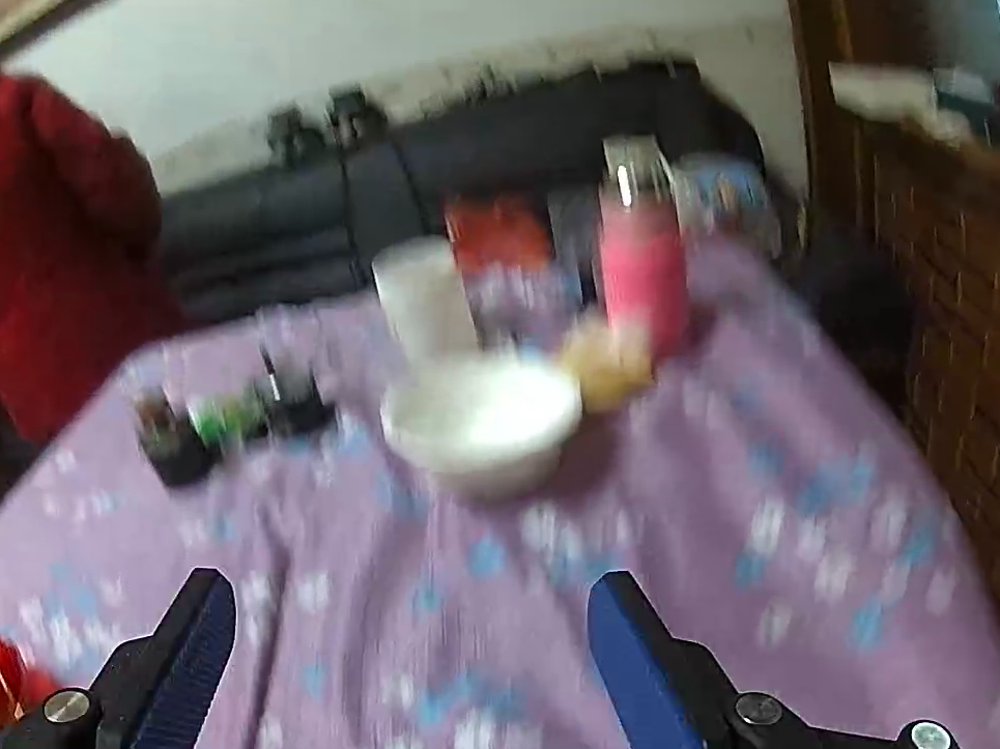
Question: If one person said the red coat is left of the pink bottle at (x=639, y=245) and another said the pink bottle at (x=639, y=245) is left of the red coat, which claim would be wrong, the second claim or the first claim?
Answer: the second claim

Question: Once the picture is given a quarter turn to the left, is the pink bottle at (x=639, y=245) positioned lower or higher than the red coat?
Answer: higher

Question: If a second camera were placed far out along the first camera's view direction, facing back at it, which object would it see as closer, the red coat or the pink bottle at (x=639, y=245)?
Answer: the red coat

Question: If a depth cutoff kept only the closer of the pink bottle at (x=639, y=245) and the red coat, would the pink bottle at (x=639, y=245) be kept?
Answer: yes

